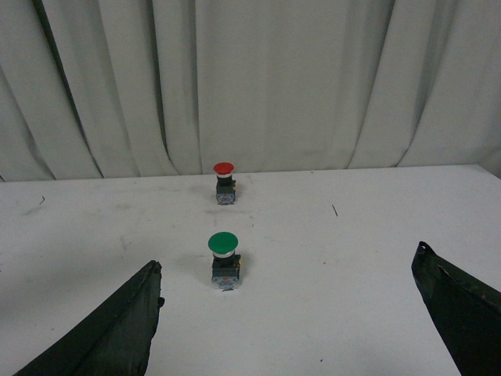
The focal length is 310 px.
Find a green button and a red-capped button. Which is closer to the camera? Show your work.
Green button: pixel (223, 243), depth ≈ 39.3 cm
Red-capped button: pixel (225, 168), depth ≈ 57.6 cm
Compare the depths: 39.3 < 57.6
Answer: green button
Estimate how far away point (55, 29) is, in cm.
51.6
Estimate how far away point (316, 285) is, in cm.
42.7
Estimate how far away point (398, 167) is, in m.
0.716
